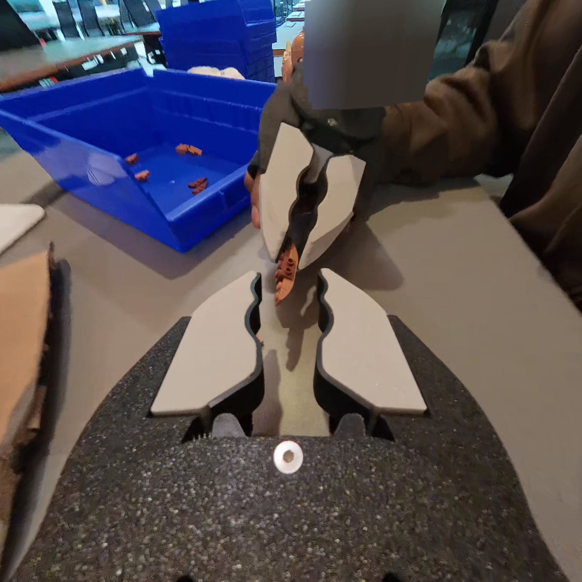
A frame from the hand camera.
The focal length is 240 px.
Operator: Compare the depth of the spot at (104,362) and the brown sleeve @ (472,119). Which is farther?
Robot: brown sleeve @ (472,119)
Operator: Compare the depth of the blue bin @ (94,163) and the spot at (302,216). Which is farther?
Robot: spot at (302,216)
Operator: Compare the depth of the grey table @ (456,315) and the spot at (243,419). Which is farther?
Robot: grey table @ (456,315)
Operator: Compare the depth of the spot at (438,205) and the spot at (0,301). Which is farther?
Robot: spot at (438,205)
Operator: What's the as-the-crow-flies distance from the spot at (438,205) to the spot at (302,216)? [millimeters]
Robot: 167
Operator: Check: the spot at (504,178) nearer than 200 mm to camera?
Robot: no
